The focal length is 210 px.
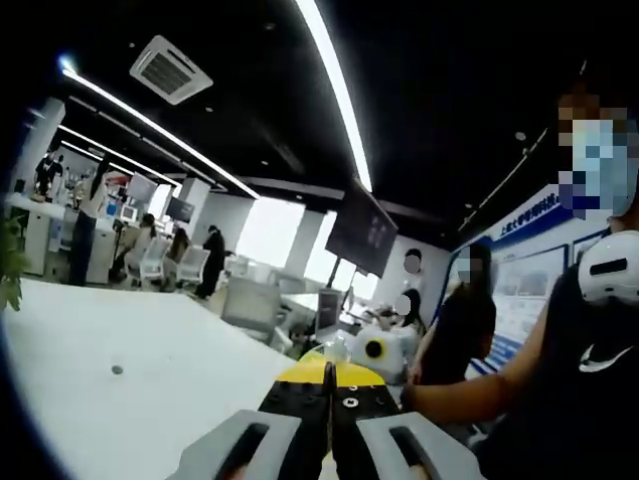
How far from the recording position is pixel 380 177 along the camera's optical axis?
121.19 inches

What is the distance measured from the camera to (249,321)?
1.438 meters

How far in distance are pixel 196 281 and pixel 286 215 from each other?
2893mm

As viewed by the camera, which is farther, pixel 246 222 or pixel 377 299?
pixel 246 222

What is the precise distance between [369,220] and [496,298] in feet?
5.698

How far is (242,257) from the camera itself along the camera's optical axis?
448.3cm

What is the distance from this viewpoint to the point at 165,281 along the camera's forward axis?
237.2cm

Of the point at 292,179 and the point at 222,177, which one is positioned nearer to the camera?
the point at 292,179

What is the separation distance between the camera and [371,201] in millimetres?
993

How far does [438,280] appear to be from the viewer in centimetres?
372.6

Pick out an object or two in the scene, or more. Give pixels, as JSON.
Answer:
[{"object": "white worktop", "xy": [119, 402]}]

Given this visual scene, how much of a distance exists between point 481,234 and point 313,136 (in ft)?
9.226

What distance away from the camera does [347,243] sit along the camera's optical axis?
91.8 centimetres

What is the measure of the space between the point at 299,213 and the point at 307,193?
2.903 feet

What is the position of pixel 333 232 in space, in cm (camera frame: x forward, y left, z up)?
(84.0, -5.5, 2.8)

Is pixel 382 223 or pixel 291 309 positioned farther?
pixel 291 309

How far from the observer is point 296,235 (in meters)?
4.905

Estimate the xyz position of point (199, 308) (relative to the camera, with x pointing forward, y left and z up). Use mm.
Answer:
(966, 646, -347)
